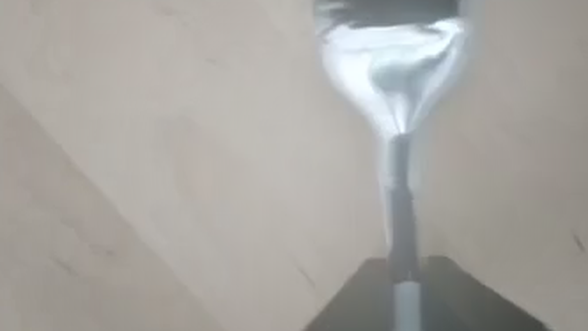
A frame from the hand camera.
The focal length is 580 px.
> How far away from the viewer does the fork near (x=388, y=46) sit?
9 centimeters
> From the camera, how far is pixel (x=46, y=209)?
11 centimeters
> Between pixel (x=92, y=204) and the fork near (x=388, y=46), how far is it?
6 centimeters
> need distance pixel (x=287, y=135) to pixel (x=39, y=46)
5 centimeters
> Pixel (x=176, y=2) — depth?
10 centimeters
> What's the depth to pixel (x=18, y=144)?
11 centimeters
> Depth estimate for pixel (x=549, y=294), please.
9 centimeters
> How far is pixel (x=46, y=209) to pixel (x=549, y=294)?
9 centimeters
